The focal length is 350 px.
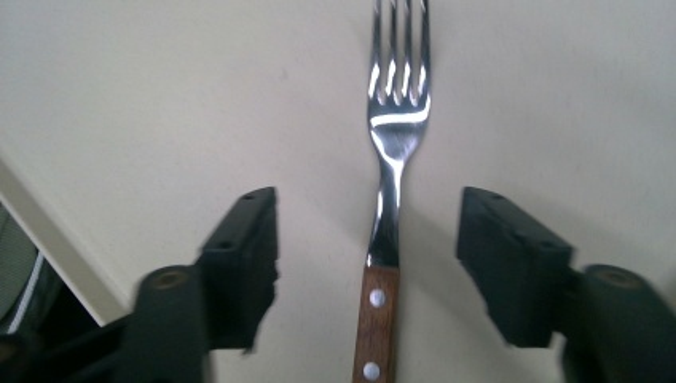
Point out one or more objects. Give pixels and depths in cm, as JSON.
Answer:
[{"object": "fork", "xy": [391, 150], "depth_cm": 14.0}]

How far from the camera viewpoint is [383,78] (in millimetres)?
142

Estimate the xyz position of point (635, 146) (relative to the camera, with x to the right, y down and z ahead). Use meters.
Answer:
(0.103, -0.016, 0.118)

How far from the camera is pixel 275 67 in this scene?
0.16m

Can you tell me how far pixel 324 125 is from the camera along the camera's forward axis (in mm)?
149

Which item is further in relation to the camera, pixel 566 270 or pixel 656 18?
pixel 656 18

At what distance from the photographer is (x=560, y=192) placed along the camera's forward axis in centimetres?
12.4

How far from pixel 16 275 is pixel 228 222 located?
0.751ft

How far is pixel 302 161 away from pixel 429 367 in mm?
97

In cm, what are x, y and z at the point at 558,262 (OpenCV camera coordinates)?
(4.3, 1.4, 6.7)

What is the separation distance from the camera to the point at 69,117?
0.19 meters

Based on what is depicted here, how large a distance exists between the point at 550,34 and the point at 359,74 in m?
0.07

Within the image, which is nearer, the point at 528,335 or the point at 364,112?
the point at 528,335

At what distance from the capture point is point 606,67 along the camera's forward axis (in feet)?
0.40

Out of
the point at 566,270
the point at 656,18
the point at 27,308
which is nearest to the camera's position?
the point at 566,270

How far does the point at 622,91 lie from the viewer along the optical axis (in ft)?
0.39

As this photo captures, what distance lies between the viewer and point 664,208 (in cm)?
11.5

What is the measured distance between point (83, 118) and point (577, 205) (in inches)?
9.22
